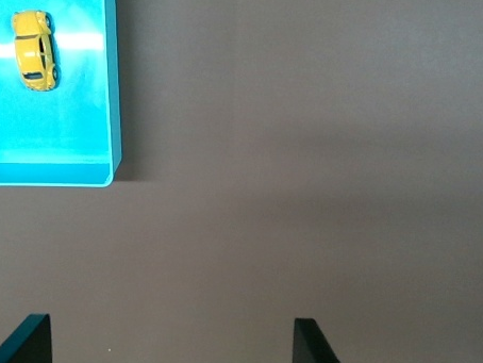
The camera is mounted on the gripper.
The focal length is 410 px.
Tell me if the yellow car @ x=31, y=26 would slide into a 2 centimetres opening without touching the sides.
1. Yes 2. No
2
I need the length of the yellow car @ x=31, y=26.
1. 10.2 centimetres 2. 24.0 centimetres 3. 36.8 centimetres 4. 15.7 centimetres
1
